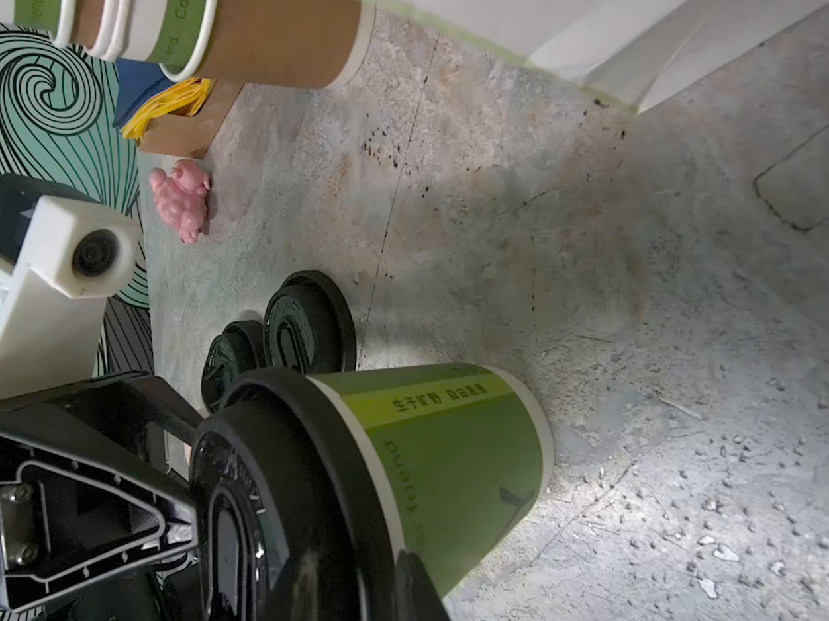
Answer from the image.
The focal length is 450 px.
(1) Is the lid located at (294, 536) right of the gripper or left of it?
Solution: Left
